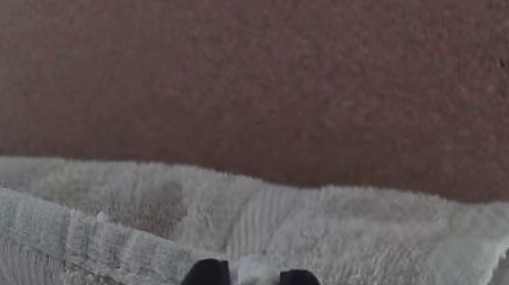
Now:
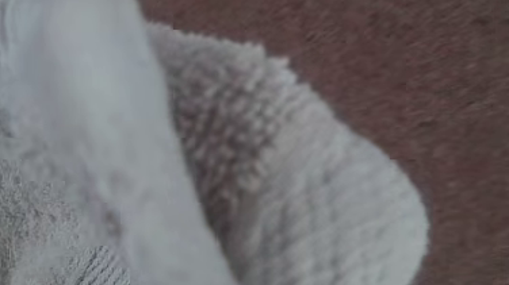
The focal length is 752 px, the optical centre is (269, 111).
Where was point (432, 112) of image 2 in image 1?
out of view
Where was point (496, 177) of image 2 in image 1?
out of view
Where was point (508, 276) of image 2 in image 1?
out of view
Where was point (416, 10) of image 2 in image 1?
out of view
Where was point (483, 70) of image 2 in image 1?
out of view
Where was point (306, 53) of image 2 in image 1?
out of view
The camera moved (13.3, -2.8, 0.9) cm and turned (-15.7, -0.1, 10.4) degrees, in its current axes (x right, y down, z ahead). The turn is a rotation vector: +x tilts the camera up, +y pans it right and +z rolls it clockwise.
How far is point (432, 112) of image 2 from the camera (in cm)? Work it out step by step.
In image 1: out of view, so can't triangulate
Depth by eye ~ 15.3 cm
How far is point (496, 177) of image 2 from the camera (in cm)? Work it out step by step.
In image 1: out of view, so can't triangulate
Depth by eye ~ 14.9 cm
